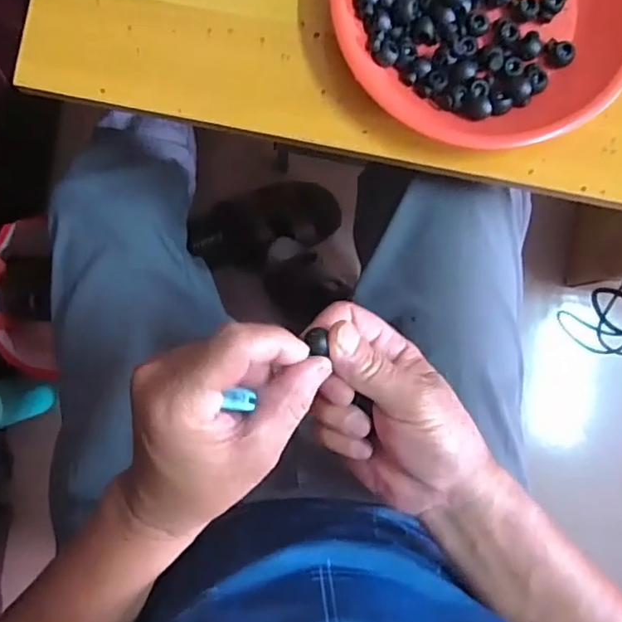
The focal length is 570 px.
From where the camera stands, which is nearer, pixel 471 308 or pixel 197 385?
pixel 197 385

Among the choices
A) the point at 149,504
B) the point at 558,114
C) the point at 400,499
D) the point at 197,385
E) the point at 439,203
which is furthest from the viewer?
the point at 439,203

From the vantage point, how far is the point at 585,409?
1.026 metres

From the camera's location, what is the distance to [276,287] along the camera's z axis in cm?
81.0

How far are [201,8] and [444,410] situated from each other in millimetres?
308

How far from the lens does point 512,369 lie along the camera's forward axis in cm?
45.1

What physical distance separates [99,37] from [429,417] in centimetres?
33.0

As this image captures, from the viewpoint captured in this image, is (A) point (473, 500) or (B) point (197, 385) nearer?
(B) point (197, 385)

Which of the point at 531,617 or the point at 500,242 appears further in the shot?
the point at 500,242

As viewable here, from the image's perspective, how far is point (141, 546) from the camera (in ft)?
0.953

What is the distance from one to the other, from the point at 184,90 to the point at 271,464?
0.845 ft

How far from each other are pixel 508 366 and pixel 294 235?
42.9 cm

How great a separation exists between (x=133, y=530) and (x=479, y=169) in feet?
1.014

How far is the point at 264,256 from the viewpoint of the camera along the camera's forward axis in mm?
798

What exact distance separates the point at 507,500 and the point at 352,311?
132 millimetres

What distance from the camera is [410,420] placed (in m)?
0.297

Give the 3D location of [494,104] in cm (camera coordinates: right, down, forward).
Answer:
(11.5, -13.1, 37.9)

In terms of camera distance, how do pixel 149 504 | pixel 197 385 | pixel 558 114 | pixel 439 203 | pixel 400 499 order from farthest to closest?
1. pixel 439 203
2. pixel 558 114
3. pixel 400 499
4. pixel 149 504
5. pixel 197 385

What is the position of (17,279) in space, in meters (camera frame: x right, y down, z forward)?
(-0.407, -0.042, 0.750)

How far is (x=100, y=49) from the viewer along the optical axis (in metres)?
0.382

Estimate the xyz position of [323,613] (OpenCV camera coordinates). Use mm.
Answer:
(6, 159, 297)

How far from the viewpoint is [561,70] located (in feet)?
1.295

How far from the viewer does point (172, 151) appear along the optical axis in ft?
2.150
